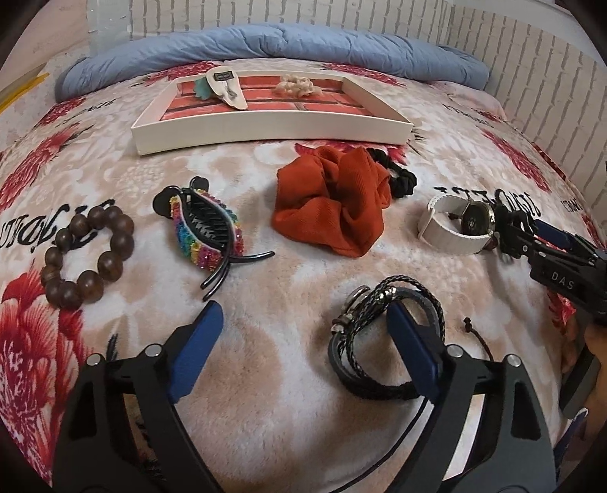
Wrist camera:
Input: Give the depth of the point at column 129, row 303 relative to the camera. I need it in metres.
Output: About 0.106 metres.
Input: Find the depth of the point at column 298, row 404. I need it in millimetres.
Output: The camera is 84 millimetres from the point at column 298, row 404.
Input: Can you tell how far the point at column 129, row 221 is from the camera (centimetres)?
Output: Maybe 13.7 centimetres.
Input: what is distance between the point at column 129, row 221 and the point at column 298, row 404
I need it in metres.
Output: I'd say 0.161 metres.
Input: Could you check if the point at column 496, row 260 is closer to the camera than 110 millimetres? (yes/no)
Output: No
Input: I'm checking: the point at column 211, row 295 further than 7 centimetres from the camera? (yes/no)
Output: Yes
